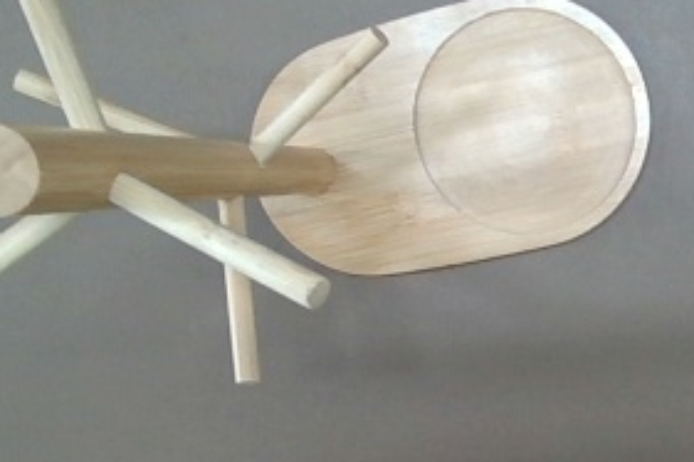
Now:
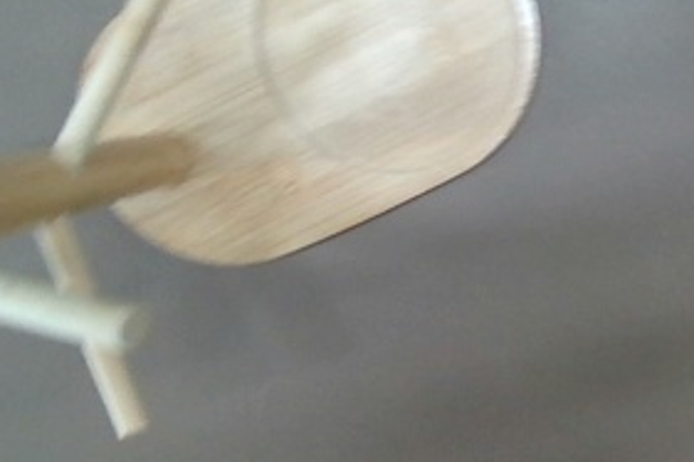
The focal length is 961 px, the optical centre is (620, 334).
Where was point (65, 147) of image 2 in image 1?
[262, 144]
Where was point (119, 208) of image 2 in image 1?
[265, 202]
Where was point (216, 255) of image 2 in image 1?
[330, 260]
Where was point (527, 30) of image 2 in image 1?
[638, 142]
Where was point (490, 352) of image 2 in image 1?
[535, 402]
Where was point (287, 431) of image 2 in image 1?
[343, 425]
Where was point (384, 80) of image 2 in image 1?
[510, 152]
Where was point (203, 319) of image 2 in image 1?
[302, 311]
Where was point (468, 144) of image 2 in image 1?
[565, 222]
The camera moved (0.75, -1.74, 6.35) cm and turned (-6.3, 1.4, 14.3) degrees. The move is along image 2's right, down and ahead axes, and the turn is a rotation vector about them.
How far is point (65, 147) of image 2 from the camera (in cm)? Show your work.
In image 1: (262, 144)
Lens distortion: small
With the camera's turn undone = (262, 144) rotated by (6.3, -1.4, -14.3) degrees = (176, 132)
Shift in x = 176 - 65 = 111 px
Pixels from centre = 176 - 620 = -444 px
Depth = (focal length * move right - pixels from centre * move ahead) / shift = (961 * 0.75 - (-444) * 6.35) / 111 = (720.75 - (-2819.4)) / 111 = 3540.15 / 111 = 31.9 cm
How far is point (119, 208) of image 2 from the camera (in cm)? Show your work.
In image 1: (265, 202)
Lens distortion: small
With the camera's turn undone = (265, 202) rotated by (6.3, -1.4, -14.3) degrees = (197, 190)
Shift in x = 197 - 119 = 78 px
Pixels from centre = 197 - 620 = -423 px
Depth = (focal length * move right - pixels from centre * move ahead) / shift = (961 * 0.75 - (-423) * 6.35) / 78 = (720.75 - (-2686.05)) / 78 = 3406.8 / 78 = 43.7 cm
